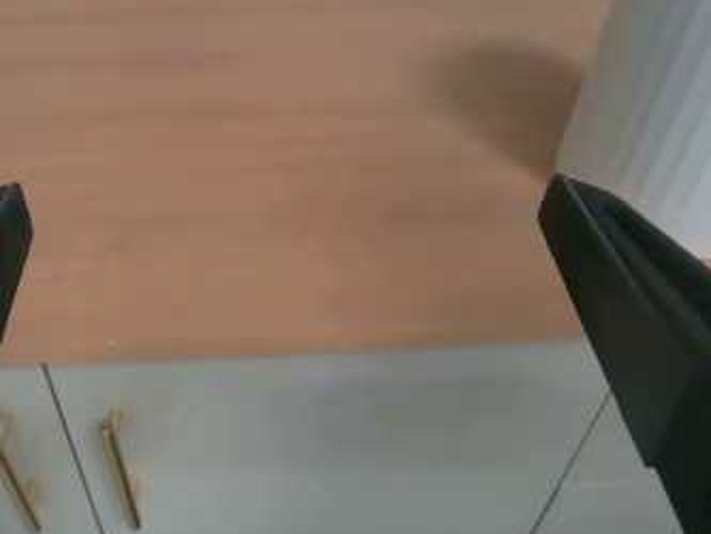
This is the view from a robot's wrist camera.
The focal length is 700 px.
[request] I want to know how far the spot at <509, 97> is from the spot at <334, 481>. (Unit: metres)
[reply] 0.375 m.
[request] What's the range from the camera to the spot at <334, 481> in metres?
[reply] 0.592 m.
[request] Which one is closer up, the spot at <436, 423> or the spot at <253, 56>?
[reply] The spot at <436, 423>.
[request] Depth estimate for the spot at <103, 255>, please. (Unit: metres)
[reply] 0.457 m.
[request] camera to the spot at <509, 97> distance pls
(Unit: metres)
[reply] 0.654 m.
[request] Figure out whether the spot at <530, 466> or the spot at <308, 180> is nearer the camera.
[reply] The spot at <308, 180>.
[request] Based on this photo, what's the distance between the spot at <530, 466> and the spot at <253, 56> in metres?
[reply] 0.455 m.
